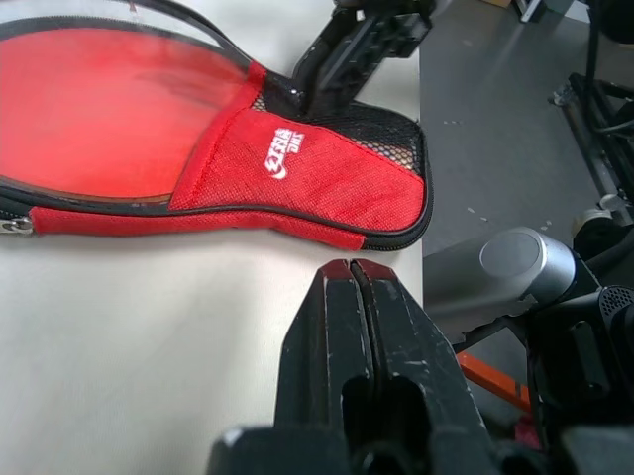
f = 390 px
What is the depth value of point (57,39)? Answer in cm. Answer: 23.0cm.
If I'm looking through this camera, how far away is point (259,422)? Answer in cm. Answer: 14.4cm.
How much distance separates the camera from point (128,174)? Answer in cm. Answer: 18.1cm.
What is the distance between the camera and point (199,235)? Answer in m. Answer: 0.183m.
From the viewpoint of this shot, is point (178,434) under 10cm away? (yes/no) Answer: No.
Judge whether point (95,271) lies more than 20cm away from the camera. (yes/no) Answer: No.
